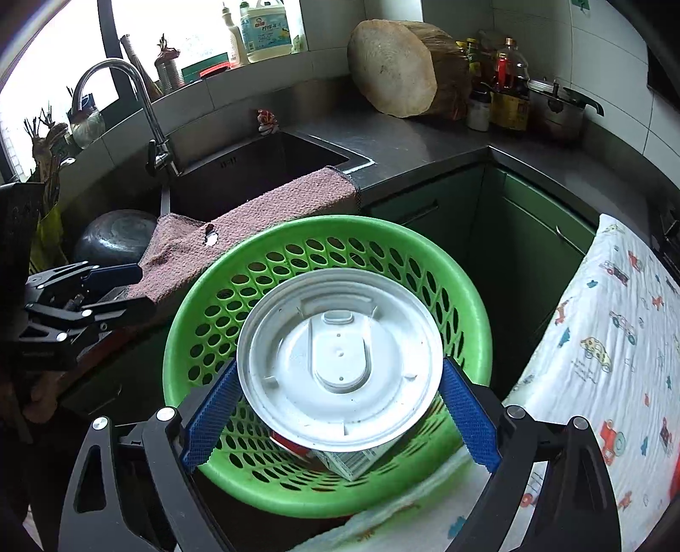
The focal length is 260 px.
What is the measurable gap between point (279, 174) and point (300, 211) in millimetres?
424

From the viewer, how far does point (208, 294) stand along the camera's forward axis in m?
0.240

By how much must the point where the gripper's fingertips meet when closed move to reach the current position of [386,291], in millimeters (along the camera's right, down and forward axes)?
(24, -35, 7)

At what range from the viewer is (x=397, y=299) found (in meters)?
0.133

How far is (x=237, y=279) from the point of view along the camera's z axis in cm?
26.9

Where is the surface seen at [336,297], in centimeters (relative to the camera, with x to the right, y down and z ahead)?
(-0.1, 0.5, 14.1)

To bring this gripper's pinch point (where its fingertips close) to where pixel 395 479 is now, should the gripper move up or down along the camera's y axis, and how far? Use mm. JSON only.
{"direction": "down", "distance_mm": 74}

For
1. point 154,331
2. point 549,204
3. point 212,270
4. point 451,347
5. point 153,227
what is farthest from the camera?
point 153,227

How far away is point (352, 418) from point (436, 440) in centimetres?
7.1

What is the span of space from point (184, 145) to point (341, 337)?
72.1 centimetres

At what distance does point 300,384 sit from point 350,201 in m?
0.290

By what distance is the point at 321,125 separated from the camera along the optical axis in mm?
584

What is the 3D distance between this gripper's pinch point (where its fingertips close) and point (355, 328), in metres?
0.018

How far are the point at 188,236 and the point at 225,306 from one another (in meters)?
0.157

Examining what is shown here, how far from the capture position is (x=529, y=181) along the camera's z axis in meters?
0.414

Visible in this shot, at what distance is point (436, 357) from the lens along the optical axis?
0.111 metres

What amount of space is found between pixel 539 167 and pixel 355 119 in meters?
0.480

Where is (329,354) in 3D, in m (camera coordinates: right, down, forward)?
(-0.005, 0.032, 0.124)

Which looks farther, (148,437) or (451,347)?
(451,347)

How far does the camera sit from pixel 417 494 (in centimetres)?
12.9

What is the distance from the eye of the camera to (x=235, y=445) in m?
0.180

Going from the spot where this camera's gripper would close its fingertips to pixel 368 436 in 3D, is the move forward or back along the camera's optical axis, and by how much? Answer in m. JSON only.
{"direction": "back", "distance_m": 0.032}

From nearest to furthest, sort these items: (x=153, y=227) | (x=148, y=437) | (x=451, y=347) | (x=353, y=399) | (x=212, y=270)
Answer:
(x=148, y=437) < (x=353, y=399) < (x=451, y=347) < (x=212, y=270) < (x=153, y=227)

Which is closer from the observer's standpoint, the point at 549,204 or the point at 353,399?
the point at 353,399

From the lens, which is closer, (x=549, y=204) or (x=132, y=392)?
(x=132, y=392)

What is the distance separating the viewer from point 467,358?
17.1 cm

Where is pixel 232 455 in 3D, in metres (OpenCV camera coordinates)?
(-0.083, 0.130, 0.161)
